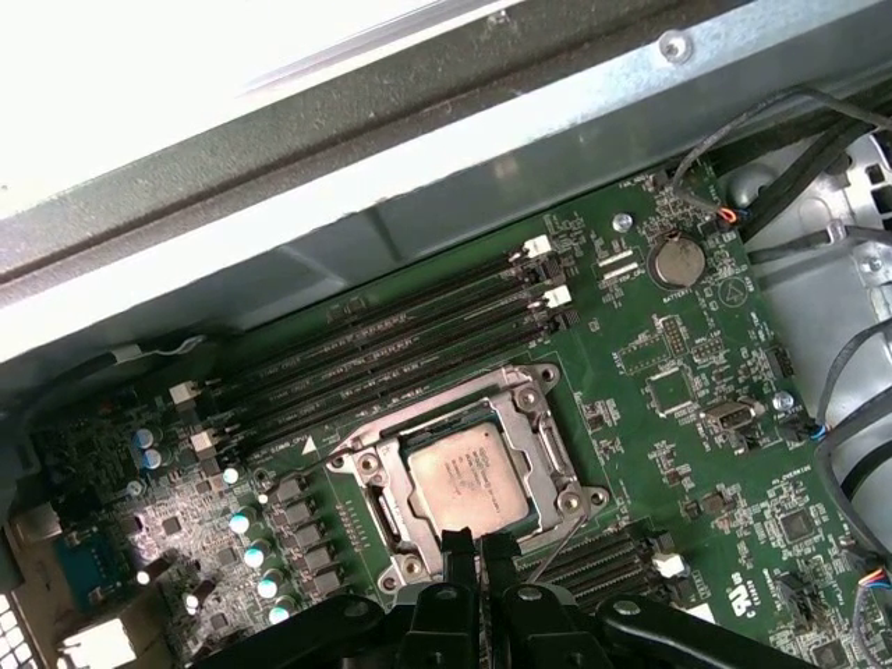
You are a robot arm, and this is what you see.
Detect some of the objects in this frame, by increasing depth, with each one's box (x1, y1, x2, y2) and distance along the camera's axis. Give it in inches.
1. silver screw: [658, 29, 694, 66], 3.1 in
2. silver screw: [613, 601, 641, 616], 4.0 in
3. black cable: [814, 387, 892, 562], 7.7 in
4. black cable: [670, 86, 892, 213], 8.2 in
5. cylindrical capacitor: [244, 539, 270, 569], 8.7 in
6. cylindrical capacitor: [229, 507, 256, 535], 8.7 in
7. cylindrical capacitor: [256, 569, 283, 599], 8.7 in
8. cylindrical capacitor: [137, 556, 171, 585], 8.7 in
9. cylindrical capacitor: [269, 597, 295, 624], 8.8 in
10. cylindrical capacitor: [184, 580, 216, 612], 8.8 in
11. black memory slot: [233, 301, 528, 421], 8.9 in
12. black memory slot: [217, 284, 530, 411], 8.9 in
13. silver screw: [612, 212, 634, 234], 8.9 in
14. silver screw: [771, 390, 796, 413], 8.9 in
15. green motherboard: [35, 174, 860, 669], 9.0 in
16. black cable: [815, 318, 892, 425], 9.2 in
17. black cable: [840, 440, 892, 499], 9.2 in

